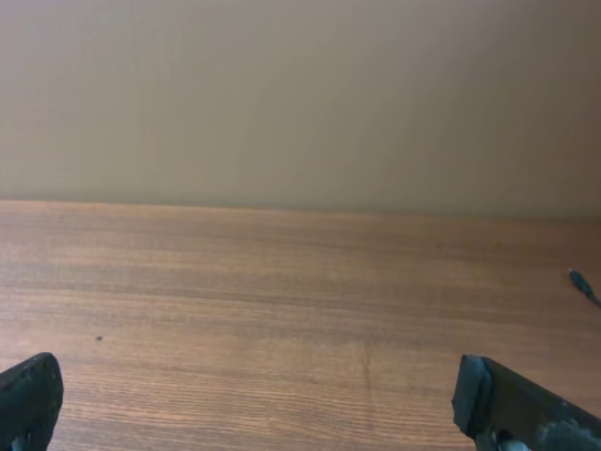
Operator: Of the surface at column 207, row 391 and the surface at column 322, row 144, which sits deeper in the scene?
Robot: I'd go with the surface at column 322, row 144.
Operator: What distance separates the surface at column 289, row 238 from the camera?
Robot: The camera is 556 mm from the surface at column 289, row 238.
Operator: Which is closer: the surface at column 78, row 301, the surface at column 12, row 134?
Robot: The surface at column 78, row 301.
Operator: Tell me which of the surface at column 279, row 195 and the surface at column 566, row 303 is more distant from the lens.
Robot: The surface at column 279, row 195 sits farther back.
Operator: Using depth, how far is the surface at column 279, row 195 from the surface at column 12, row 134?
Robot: The distance is about 418 mm.
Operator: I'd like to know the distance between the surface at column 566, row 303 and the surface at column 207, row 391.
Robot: About 377 mm.
